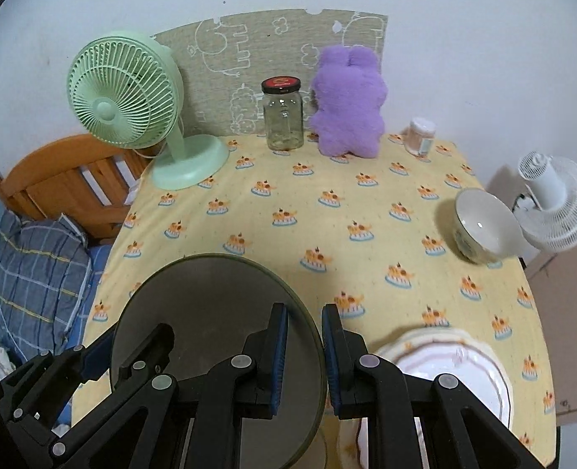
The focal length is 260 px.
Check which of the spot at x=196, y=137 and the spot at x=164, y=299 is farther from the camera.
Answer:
the spot at x=196, y=137
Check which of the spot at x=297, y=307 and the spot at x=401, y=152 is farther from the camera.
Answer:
the spot at x=401, y=152
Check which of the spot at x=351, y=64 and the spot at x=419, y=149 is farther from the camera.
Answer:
the spot at x=419, y=149
